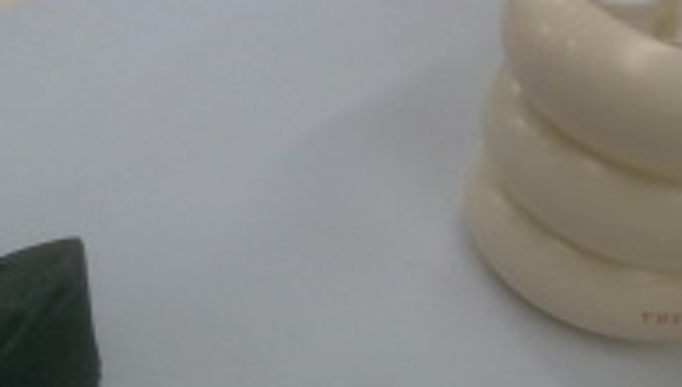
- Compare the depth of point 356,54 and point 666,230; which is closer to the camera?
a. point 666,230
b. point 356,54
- a
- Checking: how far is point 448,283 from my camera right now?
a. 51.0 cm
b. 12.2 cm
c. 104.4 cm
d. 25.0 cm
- d
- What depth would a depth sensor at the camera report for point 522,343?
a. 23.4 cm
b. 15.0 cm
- a
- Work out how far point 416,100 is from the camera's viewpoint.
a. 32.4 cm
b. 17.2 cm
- a
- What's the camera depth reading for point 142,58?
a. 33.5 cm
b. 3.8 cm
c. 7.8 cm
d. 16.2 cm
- a
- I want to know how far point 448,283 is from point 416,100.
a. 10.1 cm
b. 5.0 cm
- a
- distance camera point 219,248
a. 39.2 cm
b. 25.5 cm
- b
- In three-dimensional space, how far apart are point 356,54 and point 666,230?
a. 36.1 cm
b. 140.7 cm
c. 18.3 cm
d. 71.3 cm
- c
